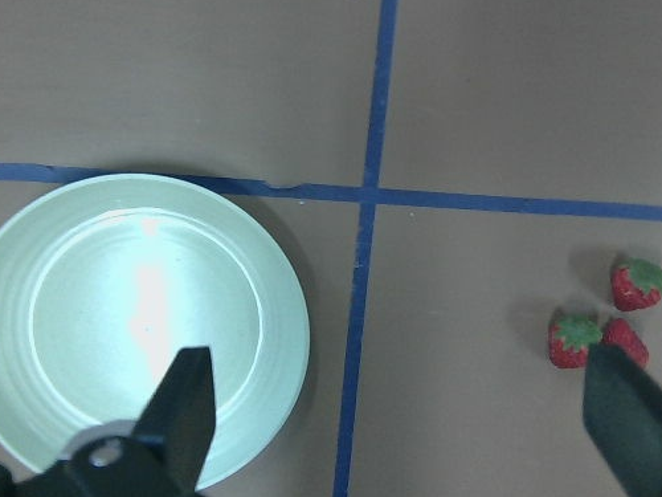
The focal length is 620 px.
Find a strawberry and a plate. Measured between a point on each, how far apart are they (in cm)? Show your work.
Strawberry: pixel (573, 333), depth ≈ 38.3 cm
Plate: pixel (121, 271), depth ≈ 36.7 cm
Difference across the image ≈ 27.7 cm
Depth difference = 38.3 - 36.7 = 1.6 cm
Straight-line distance = √(difference across the image² + depth difference²) = √(27.7² + 1.6²) = 27.7 cm
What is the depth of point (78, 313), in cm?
36.9
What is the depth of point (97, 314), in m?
0.370
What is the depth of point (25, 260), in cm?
35.3
